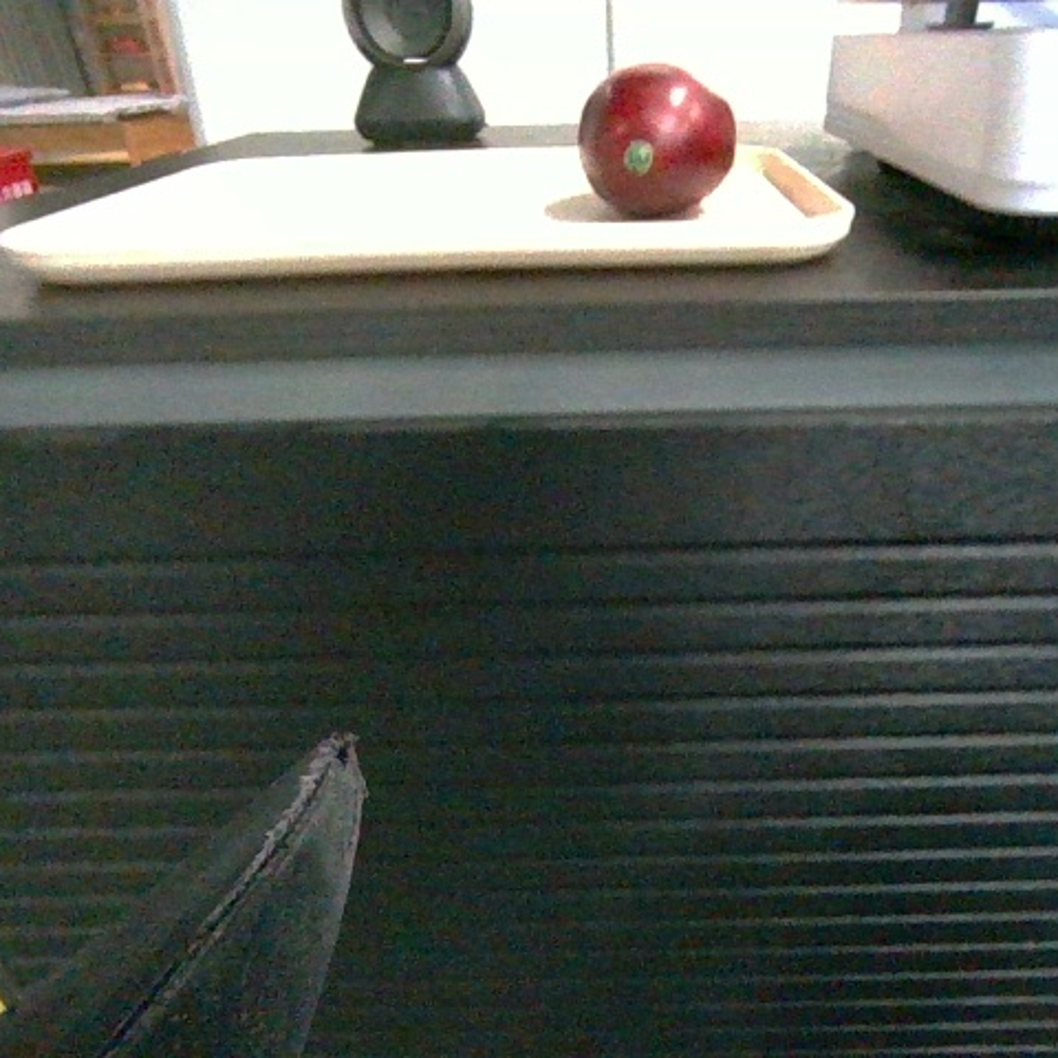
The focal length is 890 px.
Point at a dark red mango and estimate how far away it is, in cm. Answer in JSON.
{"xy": [657, 142], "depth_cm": 33.7}
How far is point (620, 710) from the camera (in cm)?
34.4
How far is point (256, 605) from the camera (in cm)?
32.1
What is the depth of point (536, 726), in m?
0.347
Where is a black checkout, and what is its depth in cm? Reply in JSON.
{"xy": [616, 331], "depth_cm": 28.1}
